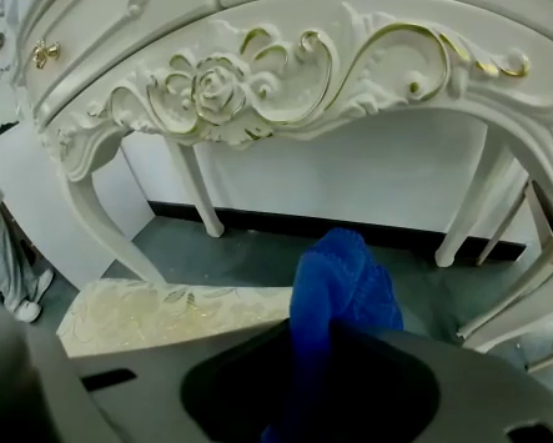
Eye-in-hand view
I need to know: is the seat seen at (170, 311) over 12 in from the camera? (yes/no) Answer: no
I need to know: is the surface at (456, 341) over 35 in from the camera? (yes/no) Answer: no
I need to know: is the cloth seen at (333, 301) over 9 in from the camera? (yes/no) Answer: no
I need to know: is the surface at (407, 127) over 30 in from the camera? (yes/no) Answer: no
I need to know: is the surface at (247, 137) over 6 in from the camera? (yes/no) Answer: no
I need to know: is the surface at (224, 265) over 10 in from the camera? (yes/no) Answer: yes
